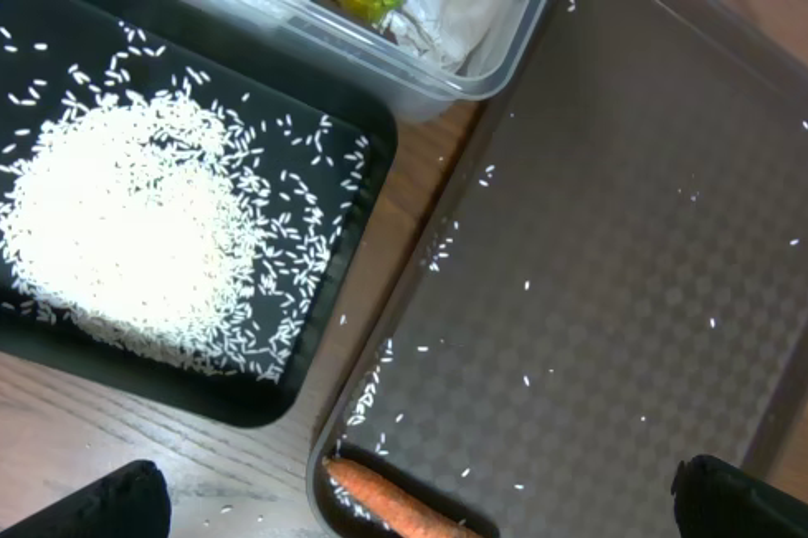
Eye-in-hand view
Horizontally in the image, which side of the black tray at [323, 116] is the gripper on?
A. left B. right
B
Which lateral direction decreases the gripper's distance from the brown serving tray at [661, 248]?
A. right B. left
A
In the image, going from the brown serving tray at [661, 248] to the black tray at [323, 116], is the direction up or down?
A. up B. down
A
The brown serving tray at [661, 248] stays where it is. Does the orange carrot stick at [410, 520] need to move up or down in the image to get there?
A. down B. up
B
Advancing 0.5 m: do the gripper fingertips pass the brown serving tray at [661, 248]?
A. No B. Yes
B
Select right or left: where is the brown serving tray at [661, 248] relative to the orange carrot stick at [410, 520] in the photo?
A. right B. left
A
